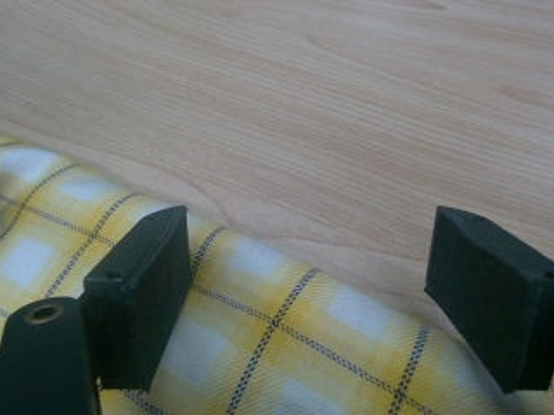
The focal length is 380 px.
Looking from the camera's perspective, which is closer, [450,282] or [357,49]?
[450,282]

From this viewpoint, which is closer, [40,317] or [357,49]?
[40,317]

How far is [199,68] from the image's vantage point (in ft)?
0.57

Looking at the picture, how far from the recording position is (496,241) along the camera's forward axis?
0.243 feet

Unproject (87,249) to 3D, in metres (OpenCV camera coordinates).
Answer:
(-0.051, 0.011, 0.101)

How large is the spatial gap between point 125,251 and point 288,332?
0.04 metres

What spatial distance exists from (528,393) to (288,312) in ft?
0.17

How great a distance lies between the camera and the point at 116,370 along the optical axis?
6.5cm

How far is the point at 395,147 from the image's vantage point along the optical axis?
145 mm

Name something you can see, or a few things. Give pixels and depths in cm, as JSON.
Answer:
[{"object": "cloth", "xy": [258, 344], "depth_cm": 8.4}]

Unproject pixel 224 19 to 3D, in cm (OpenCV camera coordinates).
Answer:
(-2.7, -9.7, 19.3)

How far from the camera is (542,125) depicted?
0.15 metres

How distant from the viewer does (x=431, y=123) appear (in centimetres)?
15.0

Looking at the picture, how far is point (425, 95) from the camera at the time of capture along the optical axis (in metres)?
0.16

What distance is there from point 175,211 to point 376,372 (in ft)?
0.19

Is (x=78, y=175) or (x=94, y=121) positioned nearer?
(x=78, y=175)

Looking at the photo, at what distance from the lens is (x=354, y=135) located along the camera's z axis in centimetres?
14.8

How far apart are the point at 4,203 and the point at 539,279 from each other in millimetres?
145
